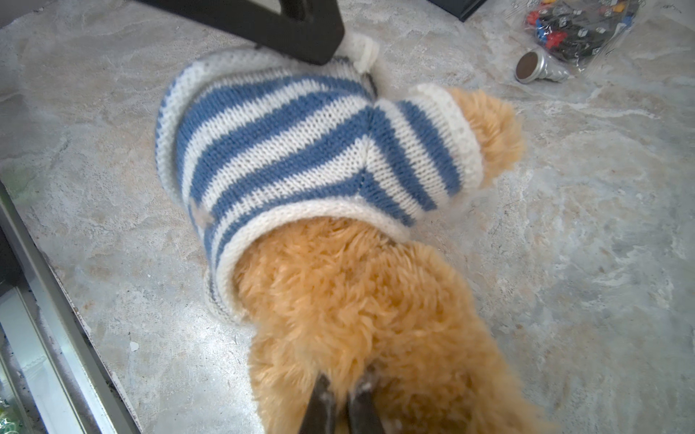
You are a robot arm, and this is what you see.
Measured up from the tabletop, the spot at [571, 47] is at 1.7cm.
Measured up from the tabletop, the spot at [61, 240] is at 0.0cm.
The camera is 21.9cm above the tabletop.
